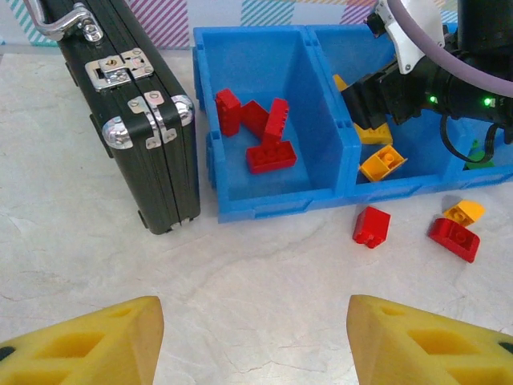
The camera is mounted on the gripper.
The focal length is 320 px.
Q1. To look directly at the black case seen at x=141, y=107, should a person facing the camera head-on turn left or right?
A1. right

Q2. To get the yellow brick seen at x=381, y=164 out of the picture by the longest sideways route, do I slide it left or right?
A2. left

